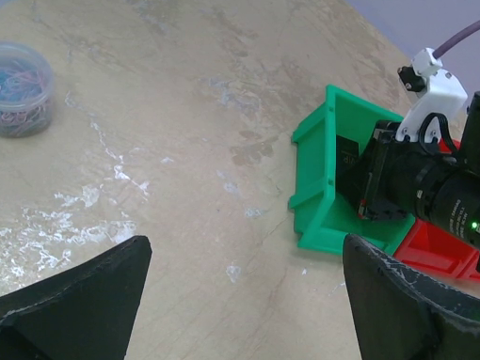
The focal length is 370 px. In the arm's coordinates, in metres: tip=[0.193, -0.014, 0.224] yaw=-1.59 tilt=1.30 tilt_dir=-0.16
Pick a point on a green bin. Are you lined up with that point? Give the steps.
Green bin: at (324, 228)
Where the gripper would land if lowered vertically: (146, 302)
Gap right in the picture ≈ 0.166 m
Gap up in the picture ≈ 0.078 m
Picture right, in the arm's axes = (cos(yaw), sin(yaw)) = (cos(-1.59), sin(-1.59)) = (-0.019, -1.000)
Picture up, in the arm's axes = (-sin(yaw), cos(yaw)) = (1.000, -0.019)
Move = gap right × picture right + gap up × picture up = 0.166 × (-0.019, -1.000) + 0.078 × (1.000, -0.019) = (0.075, -0.167) m
Goal = tip + move = (0.193, -0.014) + (0.075, -0.167) = (0.268, -0.181) m
Distance to move = √(0.075² + (-0.167)²) = 0.183 m
Lined up (within 0.02 m)? 0.183 ≥ 0.02, so no
